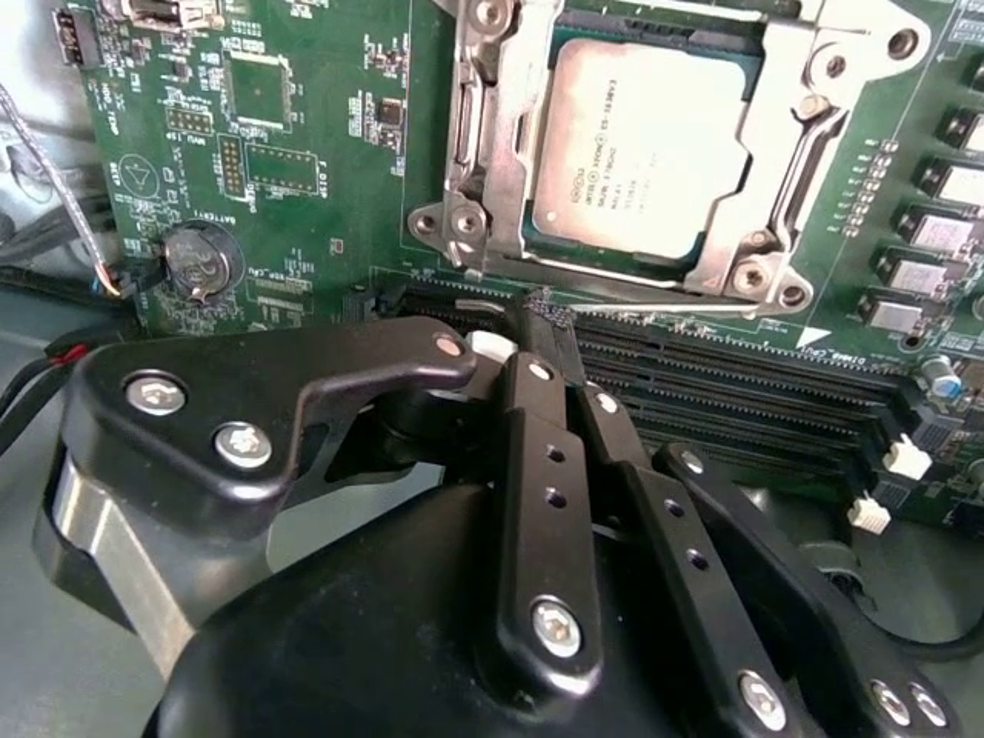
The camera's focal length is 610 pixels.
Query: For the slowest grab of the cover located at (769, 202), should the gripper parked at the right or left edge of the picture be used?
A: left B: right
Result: A
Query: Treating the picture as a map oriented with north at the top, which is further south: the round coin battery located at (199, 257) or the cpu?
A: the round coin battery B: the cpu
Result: A
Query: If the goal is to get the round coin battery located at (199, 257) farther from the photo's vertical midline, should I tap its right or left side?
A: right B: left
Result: A
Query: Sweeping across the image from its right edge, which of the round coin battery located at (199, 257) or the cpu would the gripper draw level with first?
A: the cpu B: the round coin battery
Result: A
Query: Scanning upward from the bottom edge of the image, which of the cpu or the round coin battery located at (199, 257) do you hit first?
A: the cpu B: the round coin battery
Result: B
